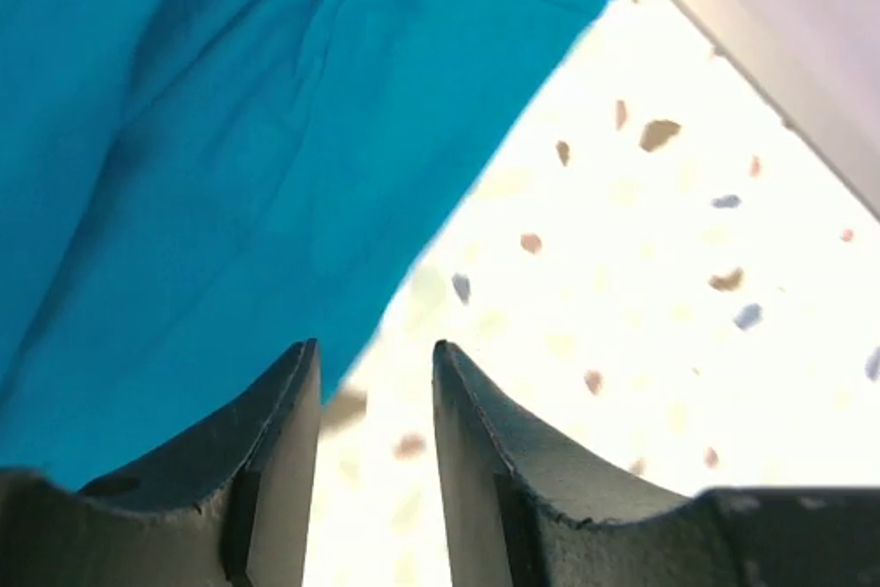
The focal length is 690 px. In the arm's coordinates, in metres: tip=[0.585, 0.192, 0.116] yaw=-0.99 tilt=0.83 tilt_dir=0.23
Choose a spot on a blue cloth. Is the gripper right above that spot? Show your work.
Blue cloth: pixel (153, 106)
Spot straight below the gripper: (289, 304)
Gap right in the image ≈ -0.041 m
Gap up in the image ≈ 0.062 m
Image right, in the arm's axes = (cos(yaw), sin(yaw)) = (cos(-0.99), sin(-0.99)) = (0.549, -0.836)
Image up, in the arm's axes = (-sin(yaw), cos(yaw)) = (0.836, 0.549)
Move = gap right × image right + gap up × image up = -0.041 × (0.549, -0.836) + 0.062 × (0.836, 0.549) = (0.029, 0.068) m
Target = tip + move = (0.585, 0.192) + (0.029, 0.068) = (0.614, 0.260) m
Length of the move = √(0.029² + 0.068²) = 0.074 m
Lined up (within 0.02 m)? 0.074 ≥ 0.02, so no
